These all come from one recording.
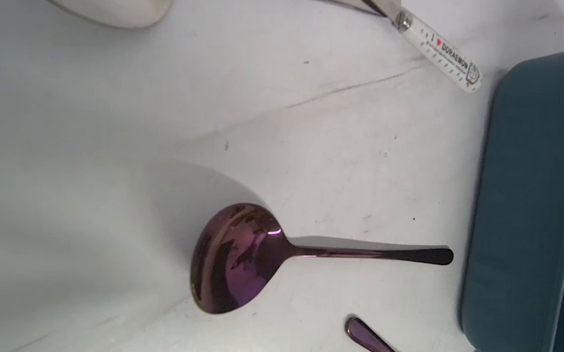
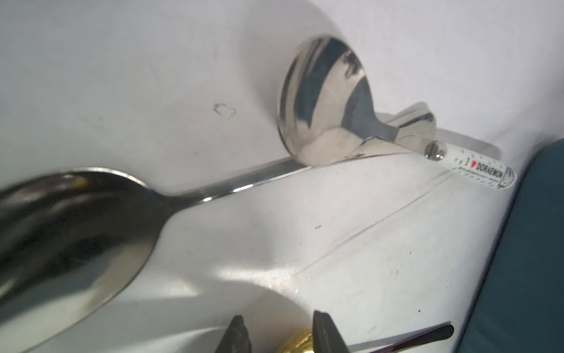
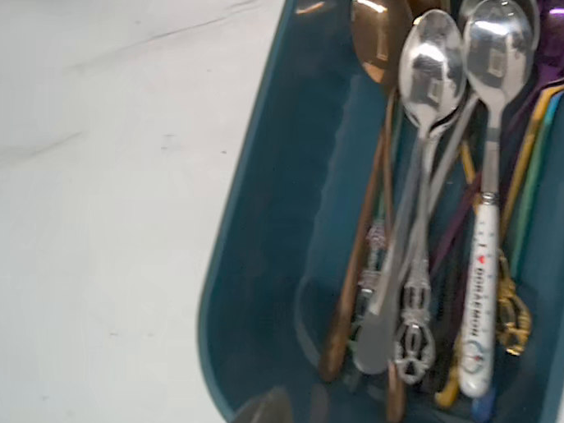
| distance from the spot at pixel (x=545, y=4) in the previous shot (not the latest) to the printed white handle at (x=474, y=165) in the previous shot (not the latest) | 9.0 centimetres |
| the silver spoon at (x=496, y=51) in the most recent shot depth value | 24.5 centimetres |
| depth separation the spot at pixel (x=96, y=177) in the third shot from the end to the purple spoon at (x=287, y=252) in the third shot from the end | 4.8 centimetres |
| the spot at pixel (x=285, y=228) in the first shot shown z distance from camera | 15.4 centimetres |
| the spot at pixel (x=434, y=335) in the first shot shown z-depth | 25.0 centimetres |
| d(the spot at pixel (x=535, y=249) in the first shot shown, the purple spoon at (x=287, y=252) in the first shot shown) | 18.4 centimetres |
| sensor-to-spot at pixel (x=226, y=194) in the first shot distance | 13.4 centimetres |
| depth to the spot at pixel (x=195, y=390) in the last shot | 36.7 centimetres |
